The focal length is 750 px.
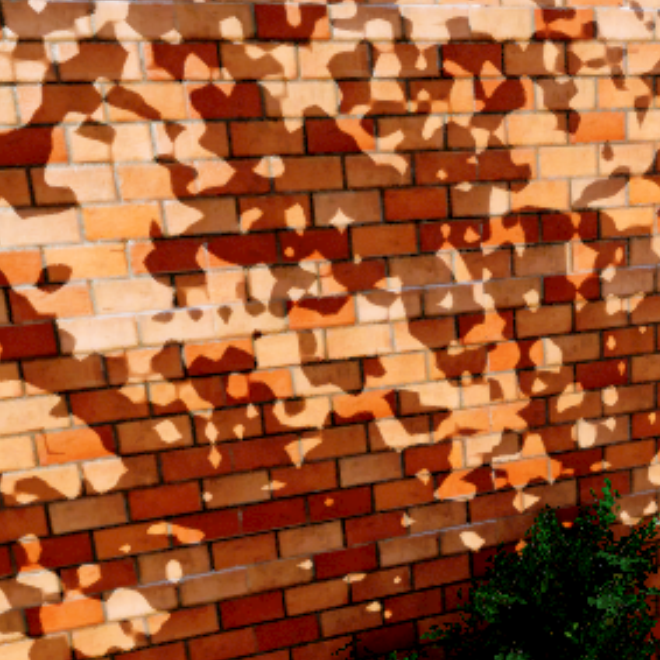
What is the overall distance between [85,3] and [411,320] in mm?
1478

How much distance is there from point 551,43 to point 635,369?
4.45ft

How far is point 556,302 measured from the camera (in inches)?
114

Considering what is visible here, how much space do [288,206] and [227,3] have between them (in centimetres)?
68

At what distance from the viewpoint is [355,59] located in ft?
8.76

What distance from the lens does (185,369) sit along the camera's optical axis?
9.18 ft

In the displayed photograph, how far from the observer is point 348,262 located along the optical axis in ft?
9.14

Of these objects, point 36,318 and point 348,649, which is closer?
point 36,318

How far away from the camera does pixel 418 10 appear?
2661 millimetres

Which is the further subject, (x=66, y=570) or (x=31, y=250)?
(x=66, y=570)

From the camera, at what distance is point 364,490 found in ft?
9.64

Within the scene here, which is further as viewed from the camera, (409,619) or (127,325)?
(409,619)

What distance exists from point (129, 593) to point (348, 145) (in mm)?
1812

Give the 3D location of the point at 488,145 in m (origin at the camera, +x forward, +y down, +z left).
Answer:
(2.76, -0.69, -0.61)

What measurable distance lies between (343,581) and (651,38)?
97.0 inches

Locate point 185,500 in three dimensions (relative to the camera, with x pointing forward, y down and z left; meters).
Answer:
(2.88, 0.63, 0.49)

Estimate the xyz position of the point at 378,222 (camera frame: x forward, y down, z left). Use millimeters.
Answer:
(2771, -392, -205)

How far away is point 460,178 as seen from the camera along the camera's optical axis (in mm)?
2772

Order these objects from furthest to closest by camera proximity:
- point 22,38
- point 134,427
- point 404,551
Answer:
point 404,551
point 134,427
point 22,38

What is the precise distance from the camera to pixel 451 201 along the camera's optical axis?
2.78 metres

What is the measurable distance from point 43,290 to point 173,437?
65 cm

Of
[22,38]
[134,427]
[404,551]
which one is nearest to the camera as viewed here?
[22,38]

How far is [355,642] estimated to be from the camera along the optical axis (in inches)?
116
